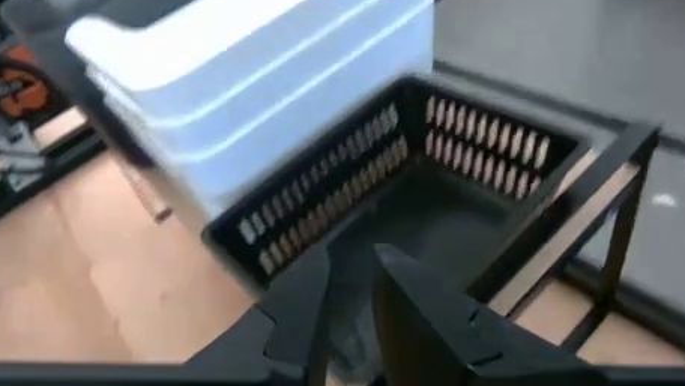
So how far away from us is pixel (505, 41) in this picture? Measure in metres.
2.176
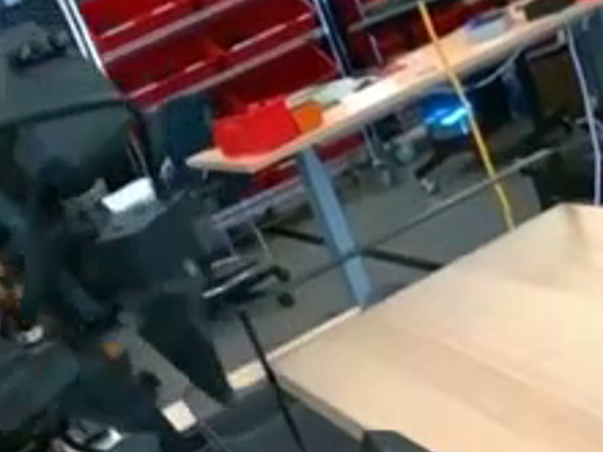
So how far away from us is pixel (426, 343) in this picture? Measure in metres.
0.416
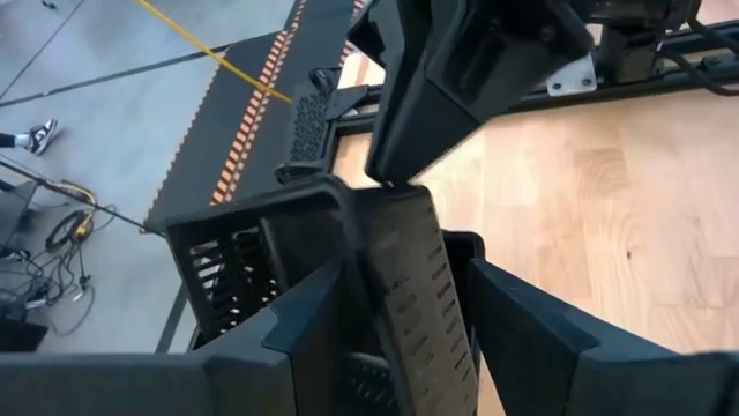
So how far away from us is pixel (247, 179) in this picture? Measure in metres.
1.730
